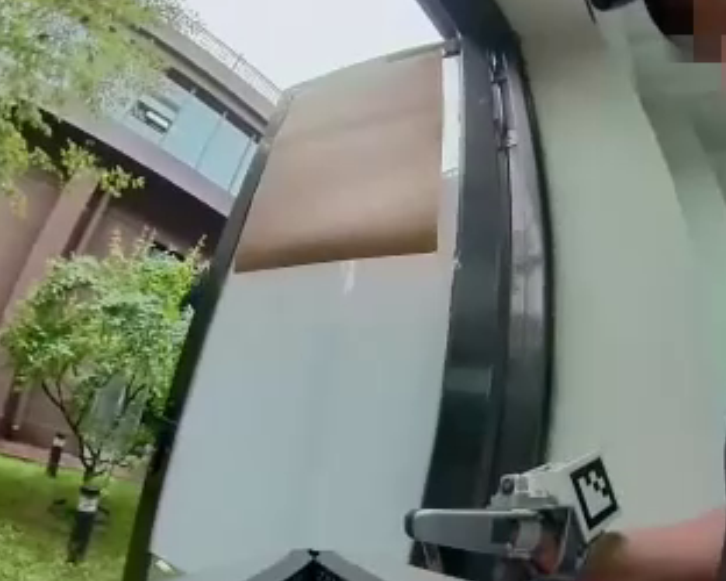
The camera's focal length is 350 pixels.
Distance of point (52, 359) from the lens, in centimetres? Close to 225.0 cm.
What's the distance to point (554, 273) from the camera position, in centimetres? The camera is 64.9 cm from point (554, 273).
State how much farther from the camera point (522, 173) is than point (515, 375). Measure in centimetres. 20.1 cm, approximately.
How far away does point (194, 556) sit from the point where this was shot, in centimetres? 57.0 cm, roughly.
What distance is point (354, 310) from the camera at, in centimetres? About 73.8 cm from the camera.
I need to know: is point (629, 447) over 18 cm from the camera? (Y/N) Y.
